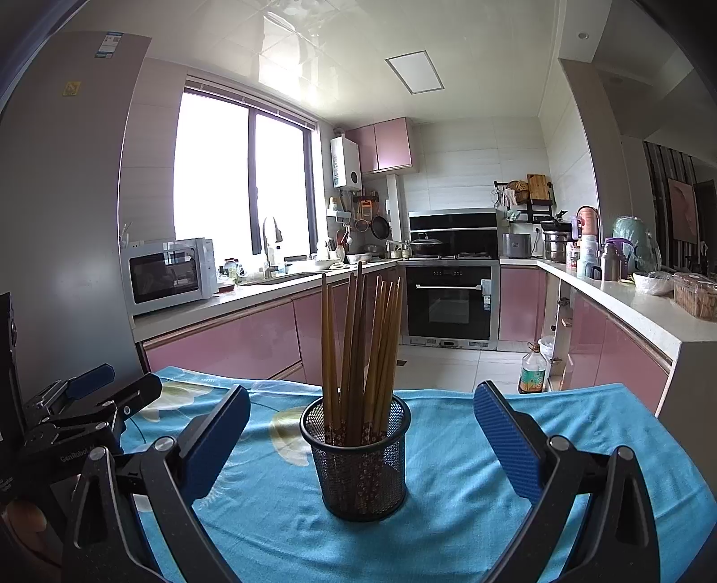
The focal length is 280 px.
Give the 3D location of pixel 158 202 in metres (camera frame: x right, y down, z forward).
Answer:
(-1.055, -0.568, 1.070)

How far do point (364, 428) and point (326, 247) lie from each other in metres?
2.35

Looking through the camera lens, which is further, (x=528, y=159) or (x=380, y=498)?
(x=528, y=159)

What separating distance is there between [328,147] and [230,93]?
1203 millimetres

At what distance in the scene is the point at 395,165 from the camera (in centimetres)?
250.6

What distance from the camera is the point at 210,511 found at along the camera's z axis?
193 mm

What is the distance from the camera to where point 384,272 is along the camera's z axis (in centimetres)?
226.0

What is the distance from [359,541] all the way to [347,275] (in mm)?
1579

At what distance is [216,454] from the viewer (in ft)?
0.26

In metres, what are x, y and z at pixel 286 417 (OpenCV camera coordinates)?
(-0.108, 0.156, 0.371)

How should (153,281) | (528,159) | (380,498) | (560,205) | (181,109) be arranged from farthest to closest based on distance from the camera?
(528,159)
(560,205)
(181,109)
(153,281)
(380,498)

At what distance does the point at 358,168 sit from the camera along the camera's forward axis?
262.6cm

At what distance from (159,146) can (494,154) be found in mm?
2853

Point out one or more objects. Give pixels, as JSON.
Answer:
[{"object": "glossy ceiling", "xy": [287, 49]}, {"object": "big window", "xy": [242, 179]}]

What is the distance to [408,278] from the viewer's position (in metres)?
2.43

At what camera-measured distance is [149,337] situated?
65.8cm

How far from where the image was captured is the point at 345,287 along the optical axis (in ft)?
5.55

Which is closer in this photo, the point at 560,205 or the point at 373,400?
the point at 373,400
